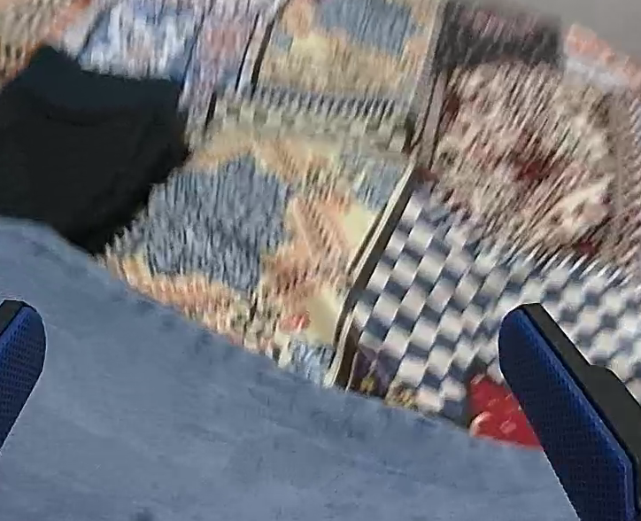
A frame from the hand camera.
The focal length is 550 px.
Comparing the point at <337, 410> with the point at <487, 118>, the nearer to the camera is the point at <337, 410>.
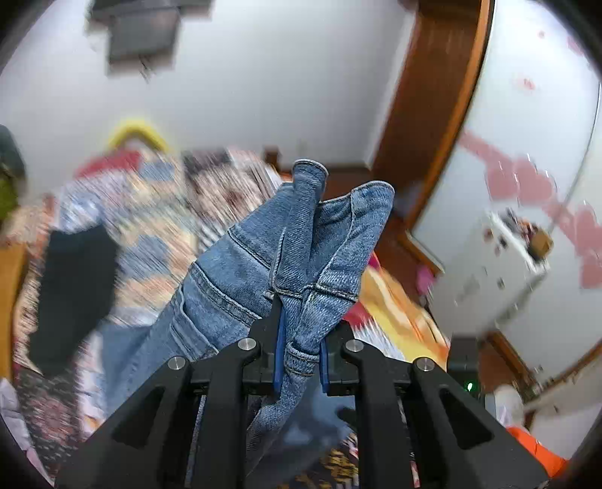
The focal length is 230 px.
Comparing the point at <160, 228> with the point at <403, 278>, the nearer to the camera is the point at <160, 228>.
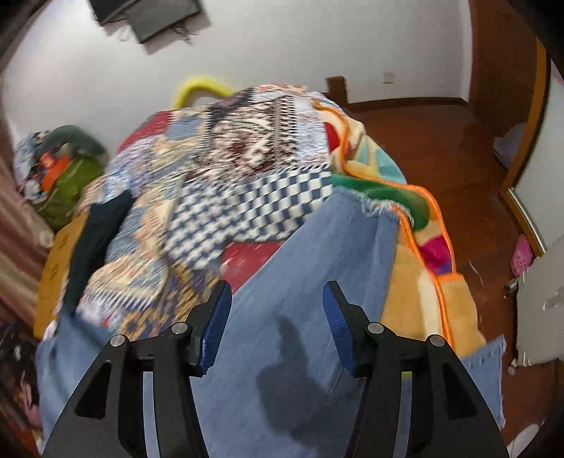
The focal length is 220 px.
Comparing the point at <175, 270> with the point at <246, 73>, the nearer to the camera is the point at <175, 270>.
